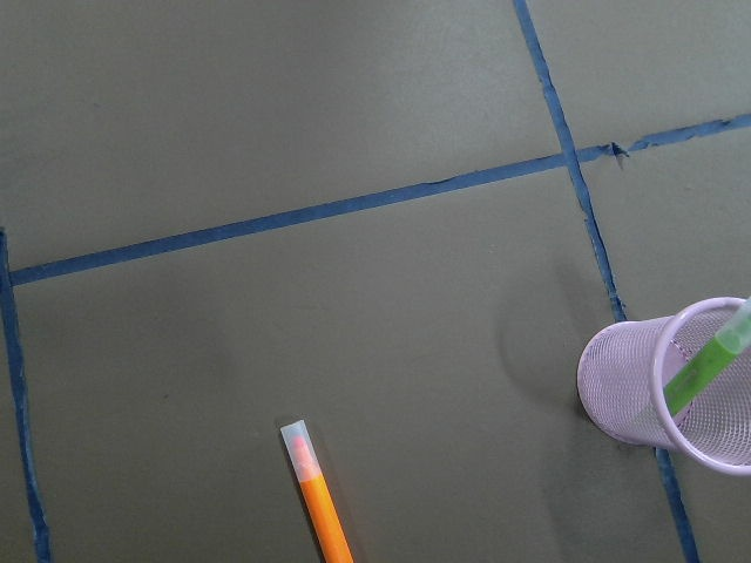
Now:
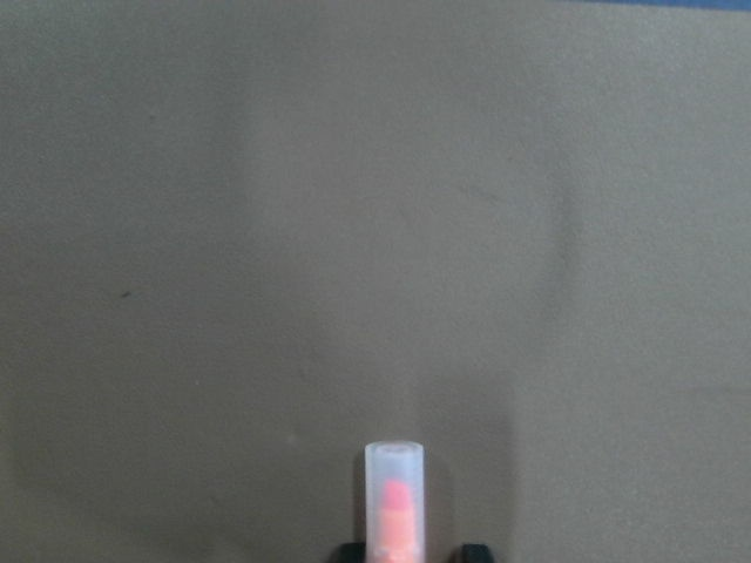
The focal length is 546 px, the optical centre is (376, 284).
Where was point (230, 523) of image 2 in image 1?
[240, 479]
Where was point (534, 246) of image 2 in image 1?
[334, 322]
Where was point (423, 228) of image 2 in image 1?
[286, 328]
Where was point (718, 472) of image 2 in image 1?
[433, 389]
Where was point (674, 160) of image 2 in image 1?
[379, 270]
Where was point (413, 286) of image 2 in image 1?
[289, 353]
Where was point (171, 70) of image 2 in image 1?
[159, 294]
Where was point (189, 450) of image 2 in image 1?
[213, 454]
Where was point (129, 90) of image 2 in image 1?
[142, 308]
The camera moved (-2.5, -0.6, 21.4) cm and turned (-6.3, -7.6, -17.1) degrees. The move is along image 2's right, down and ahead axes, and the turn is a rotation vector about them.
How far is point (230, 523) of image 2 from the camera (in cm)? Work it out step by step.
Same point in image 1: (240, 479)
Lens distortion: small
Corrected for the turn = (240, 479) rotated by (6.3, 7.6, 17.1) degrees = (277, 375)
Shift in y = 375 - 523 = -148 px
Pixels from centre = 375 - 284 = 91 px
Depth = (focal length * move down - pixels from centre * move ahead) / shift = (546 * (-0.6) - 91 * 21.4) / (-148) = (-327.6 - 1947.4) / (-148) = -2275 / (-148) = 15.4 cm
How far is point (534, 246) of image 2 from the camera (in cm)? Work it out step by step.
Same point in image 1: (334, 322)
Lens distortion: small
Corrected for the turn = (334, 322) rotated by (6.3, 7.6, 17.1) degrees = (405, 259)
Shift in x = 405 - 534 = -129 px
Pixels from centre = 405 - 376 = 29 px
Depth = (focal length * move right - pixels from centre * move ahead) / shift = (546 * (-2.5) - 29 * 21.4) / (-129) = (-1365 - 620.6) / (-129) = -1985.6 / (-129) = 15.4 cm
